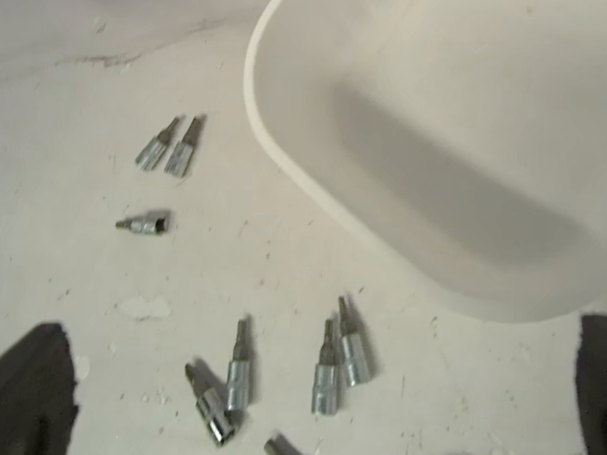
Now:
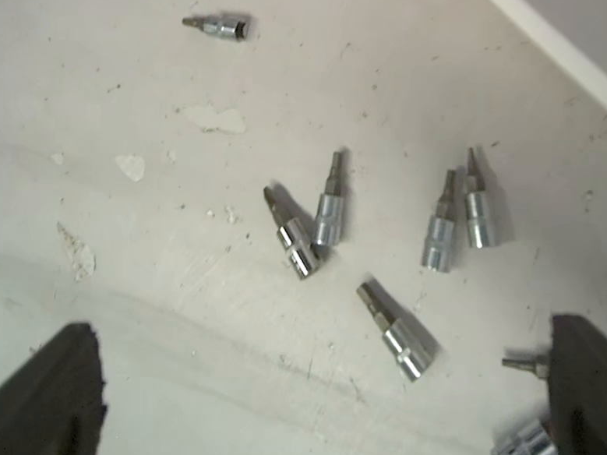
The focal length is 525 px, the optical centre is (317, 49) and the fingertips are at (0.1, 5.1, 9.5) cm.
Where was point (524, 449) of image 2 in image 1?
out of view
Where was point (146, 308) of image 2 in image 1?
out of view
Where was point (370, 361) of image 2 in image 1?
out of view
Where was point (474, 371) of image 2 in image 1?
out of view
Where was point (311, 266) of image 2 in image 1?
[225, 431]
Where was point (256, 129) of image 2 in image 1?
[179, 311]
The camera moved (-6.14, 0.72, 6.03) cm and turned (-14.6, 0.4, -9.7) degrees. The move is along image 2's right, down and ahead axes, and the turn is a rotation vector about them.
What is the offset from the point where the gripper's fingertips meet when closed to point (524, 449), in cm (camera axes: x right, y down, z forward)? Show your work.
Same point in image 1: out of view, so can't triangulate
Depth: about 16.9 cm
Right of the camera: about 6.7 cm
Down from the camera: about 12.1 cm
From the fingertips = (right, down, depth) - fingertips = (6.7, 12.1, 16.9) - (0.1, 5.1, 9.5) = (6.6, 7.0, 7.4) cm
Between the fingers? no
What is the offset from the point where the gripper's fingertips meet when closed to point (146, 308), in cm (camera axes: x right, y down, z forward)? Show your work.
Same point in image 1: out of view, so can't triangulate
Depth: about 23.3 cm
Right of the camera: about -7.6 cm
Down from the camera: about 10.7 cm
From the fingertips = (right, down, depth) - fingertips = (-7.6, 10.7, 23.3) - (0.1, 5.1, 9.5) = (-7.7, 5.6, 13.8) cm
Between the fingers? no
